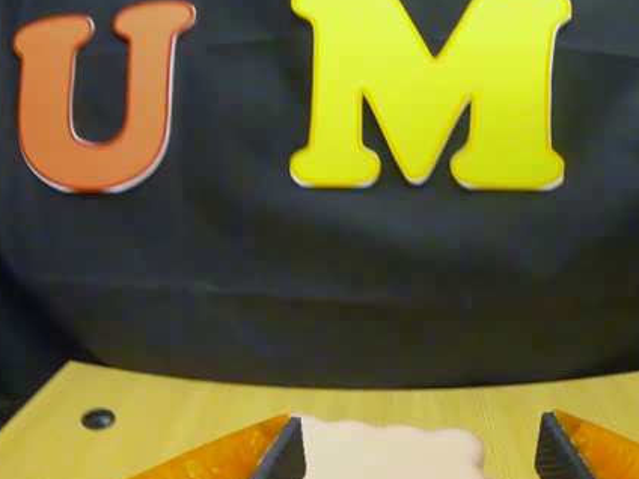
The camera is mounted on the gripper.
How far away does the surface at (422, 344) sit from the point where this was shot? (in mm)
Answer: 727mm
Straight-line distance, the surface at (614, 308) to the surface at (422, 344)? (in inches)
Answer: 13.1in
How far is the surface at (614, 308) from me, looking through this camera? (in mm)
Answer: 677mm
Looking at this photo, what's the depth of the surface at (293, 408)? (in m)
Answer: 0.663m
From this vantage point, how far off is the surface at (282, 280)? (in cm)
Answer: 71.3cm
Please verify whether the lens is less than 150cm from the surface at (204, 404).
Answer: yep
